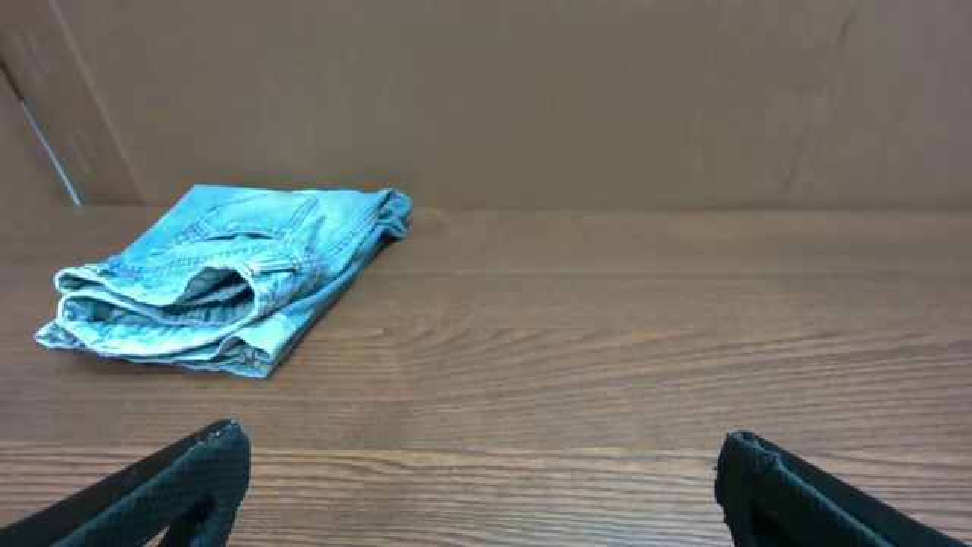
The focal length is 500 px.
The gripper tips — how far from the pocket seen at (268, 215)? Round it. Approximately 45 centimetres.
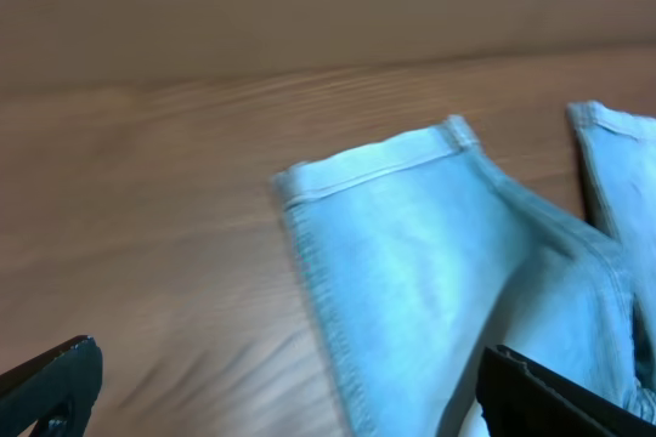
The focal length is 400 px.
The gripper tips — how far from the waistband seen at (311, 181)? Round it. Approximately 26 centimetres.
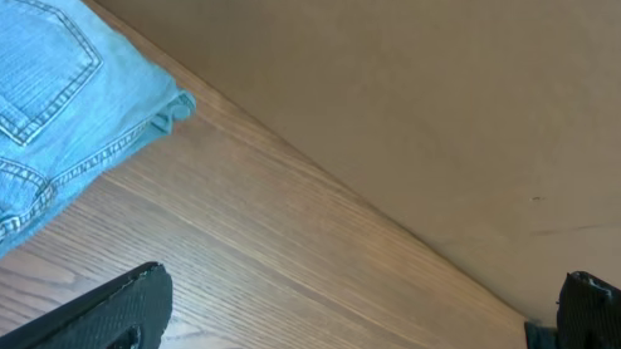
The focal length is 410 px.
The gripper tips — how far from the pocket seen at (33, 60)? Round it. Approximately 41 centimetres.
